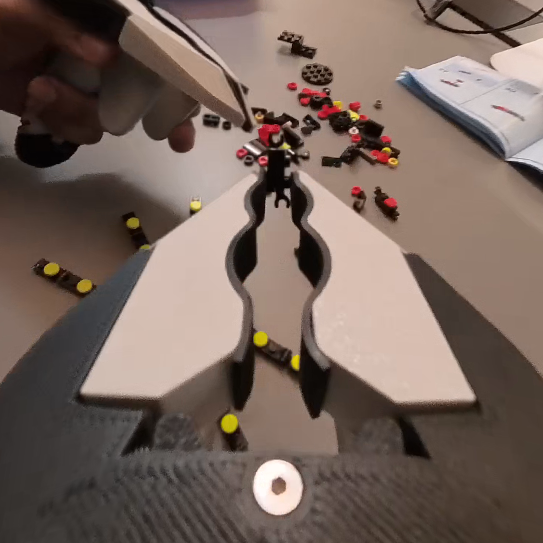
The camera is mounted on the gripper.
1. Is the separation between the surface at <475, 23> and the camera under 90 cm? Write 1 for yes and 0 for no.
1
2. What's the range from the camera to the surface at <448, 69>? Give it in centimeters. Reply in plain English.
The camera is 39.2 cm from the surface at <448, 69>.
3. Work out whether the surface at <337, 329> or the surface at <443, 179> is the more distant one. Reply in plain English.
That would be the surface at <443, 179>.
4. please estimate depth for the surface at <473, 271>
Give it in centimeters. Reply in plain English.
27.4 cm from the camera.
